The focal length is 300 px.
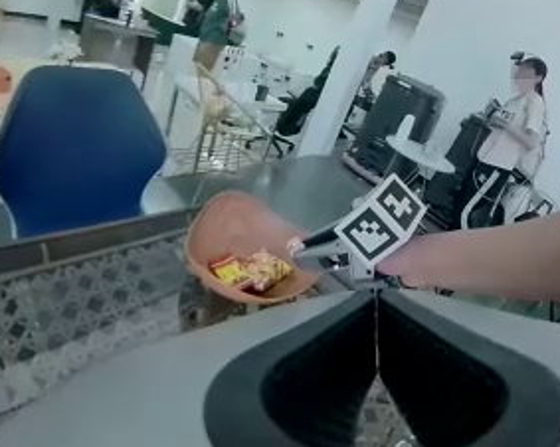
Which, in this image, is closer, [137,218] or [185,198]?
[137,218]

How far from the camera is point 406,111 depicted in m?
2.35

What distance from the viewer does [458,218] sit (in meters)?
2.33

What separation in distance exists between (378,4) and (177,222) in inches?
99.54

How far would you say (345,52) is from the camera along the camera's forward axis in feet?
7.74

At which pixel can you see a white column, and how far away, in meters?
(376,12), 2.065 meters

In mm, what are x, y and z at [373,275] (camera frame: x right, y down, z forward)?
(112, 68, 367)

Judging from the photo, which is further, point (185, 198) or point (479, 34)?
point (479, 34)

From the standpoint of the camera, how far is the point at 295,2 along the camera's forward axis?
185.16 inches

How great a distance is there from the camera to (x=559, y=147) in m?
1.91

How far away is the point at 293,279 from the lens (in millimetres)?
552

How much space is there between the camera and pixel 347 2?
4.14m

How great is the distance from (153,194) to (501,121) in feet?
8.32

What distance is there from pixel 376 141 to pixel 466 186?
0.93 meters

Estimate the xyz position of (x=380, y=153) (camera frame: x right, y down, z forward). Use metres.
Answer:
(0.921, -0.637, 2.620)

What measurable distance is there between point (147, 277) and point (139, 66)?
3851mm

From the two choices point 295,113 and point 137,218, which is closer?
point 137,218

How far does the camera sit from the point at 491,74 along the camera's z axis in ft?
6.97
